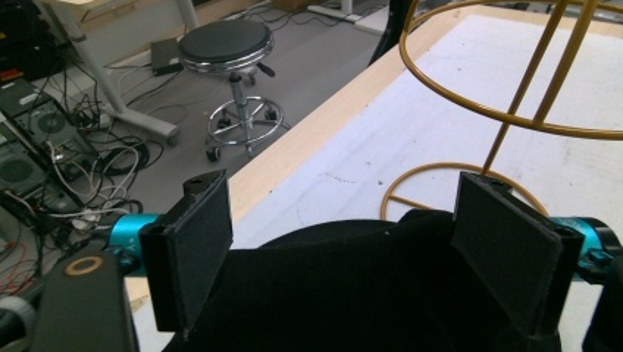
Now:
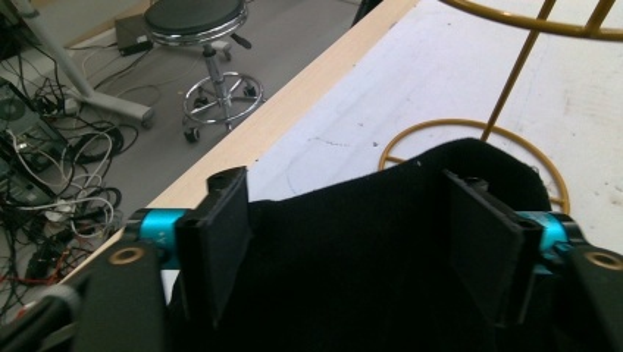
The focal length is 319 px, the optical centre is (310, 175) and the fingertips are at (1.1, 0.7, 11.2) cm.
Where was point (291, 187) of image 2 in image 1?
[300, 219]
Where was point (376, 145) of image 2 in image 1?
[381, 184]
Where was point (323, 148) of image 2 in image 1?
[332, 184]
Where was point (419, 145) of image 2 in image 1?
[421, 187]
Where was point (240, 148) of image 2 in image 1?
[256, 178]
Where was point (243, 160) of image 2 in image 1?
[258, 190]
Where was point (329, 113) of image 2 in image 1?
[340, 150]
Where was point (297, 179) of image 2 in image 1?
[306, 212]
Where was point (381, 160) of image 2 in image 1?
[384, 199]
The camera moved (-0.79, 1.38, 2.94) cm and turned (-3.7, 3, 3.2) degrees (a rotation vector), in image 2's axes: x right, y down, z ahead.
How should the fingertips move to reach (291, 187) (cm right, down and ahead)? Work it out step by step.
In image 1: (300, 219)
Lens distortion: small, but the point shifts too little to triangulate reliably
Estimated depth ≈ 29.6 cm
Right of the camera = (x - centre x) · depth / focal length = (291 - 310) · 29.6 / 319 = -1.8 cm
Down from the camera = (y - centre y) · depth / focal length = (187 - 175) · 29.6 / 319 = 1.1 cm
Offset = (right, down, depth) - fingertips = (-1.8, 1.1, 29.6) - (1.1, 0.7, 11.2) = (-2.9, 0.4, 18.4) cm
Between the fingers? no
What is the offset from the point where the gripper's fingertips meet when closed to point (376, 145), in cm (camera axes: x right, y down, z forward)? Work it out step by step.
In image 1: (381, 184)
Lens distortion: small
With the camera's turn undone = (381, 184) rotated by (3.7, -3, -3.2) degrees = (364, 160)
Disparity in y = 160 - 145 = 15 px
Pixels from centre = 160 - 175 = -15 px
Depth = (focal length · move down - pixels from centre · move ahead) / disparity = (319 · 1.38 - (-15) · 2.94) / 15 = (440.22 - (-44.1)) / 15 = 484.32 / 15 = 32.3 cm
Right of the camera = (x - centre x) · depth / focal length = (376 - 310) · 32.3 / 319 = 6.7 cm
Down from the camera = (y - centre y) · depth / focal length = (145 - 175) · 32.3 / 319 = -3.0 cm
Offset = (right, down, depth) - fingertips = (6.7, -3.0, 32.3) - (1.1, 0.7, 11.2) = (5.6, -3.7, 21.1) cm
Between the fingers? no
